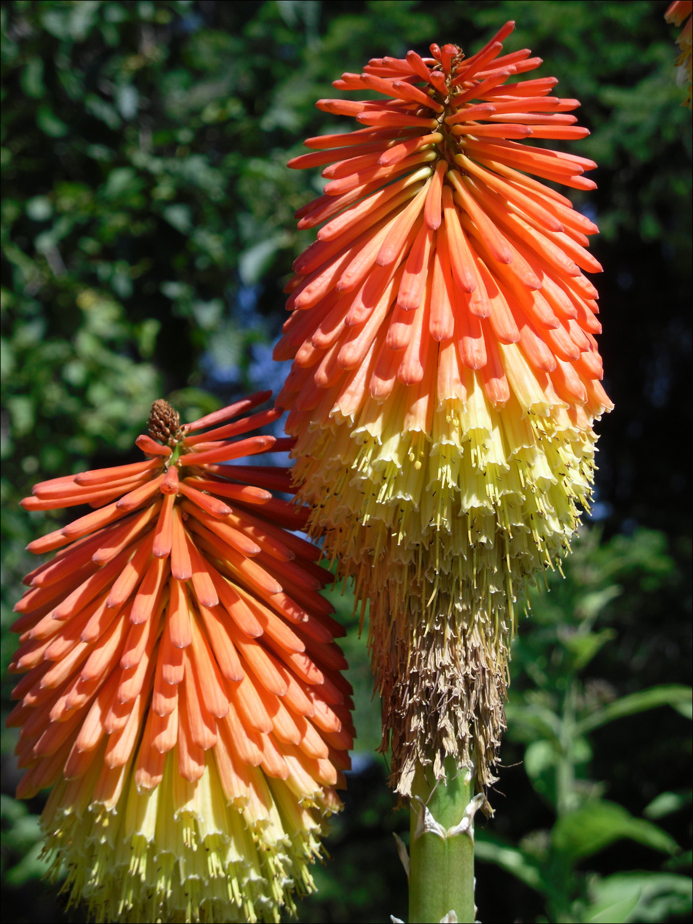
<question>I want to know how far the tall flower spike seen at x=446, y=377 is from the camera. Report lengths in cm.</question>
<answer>26.6</answer>
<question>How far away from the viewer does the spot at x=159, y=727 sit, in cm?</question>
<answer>28.3</answer>
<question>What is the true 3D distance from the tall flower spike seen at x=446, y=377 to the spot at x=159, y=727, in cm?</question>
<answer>10.4</answer>
